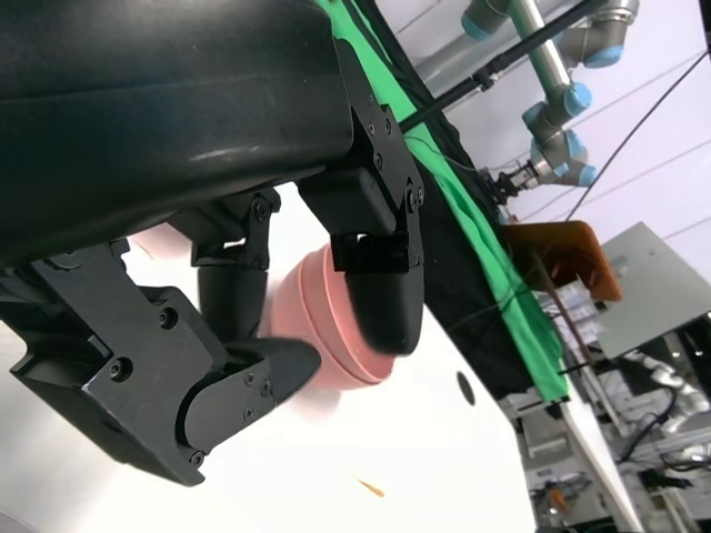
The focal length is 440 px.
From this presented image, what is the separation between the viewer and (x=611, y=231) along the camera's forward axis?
2.22 metres

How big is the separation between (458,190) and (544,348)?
1.482 feet

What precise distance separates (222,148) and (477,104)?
2.44 metres

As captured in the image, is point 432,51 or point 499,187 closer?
point 499,187

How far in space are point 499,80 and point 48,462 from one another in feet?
7.99

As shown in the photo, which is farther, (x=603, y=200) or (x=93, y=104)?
(x=603, y=200)

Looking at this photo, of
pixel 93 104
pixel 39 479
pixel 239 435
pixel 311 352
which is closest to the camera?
pixel 93 104

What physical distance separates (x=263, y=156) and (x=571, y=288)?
3.577 feet

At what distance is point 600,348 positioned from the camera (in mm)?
1563

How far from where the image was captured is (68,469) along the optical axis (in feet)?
0.61

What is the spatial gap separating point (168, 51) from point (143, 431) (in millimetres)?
65

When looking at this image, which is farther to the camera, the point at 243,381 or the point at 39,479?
the point at 39,479

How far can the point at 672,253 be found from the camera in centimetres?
155.2

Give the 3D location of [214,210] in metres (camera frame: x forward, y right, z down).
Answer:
(0.130, -0.043, -0.017)

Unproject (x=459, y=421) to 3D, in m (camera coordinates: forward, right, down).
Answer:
(0.611, 0.136, 0.216)

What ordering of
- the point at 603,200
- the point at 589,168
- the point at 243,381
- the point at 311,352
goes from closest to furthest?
the point at 243,381
the point at 311,352
the point at 589,168
the point at 603,200

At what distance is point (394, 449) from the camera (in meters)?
0.43

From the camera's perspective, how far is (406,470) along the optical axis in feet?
1.39

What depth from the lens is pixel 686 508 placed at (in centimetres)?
294.1

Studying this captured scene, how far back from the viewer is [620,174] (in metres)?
2.10

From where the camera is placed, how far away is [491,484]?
0.59 meters

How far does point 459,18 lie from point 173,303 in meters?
2.11

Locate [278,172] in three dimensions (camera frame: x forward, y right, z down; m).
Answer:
(0.078, -0.015, -0.017)
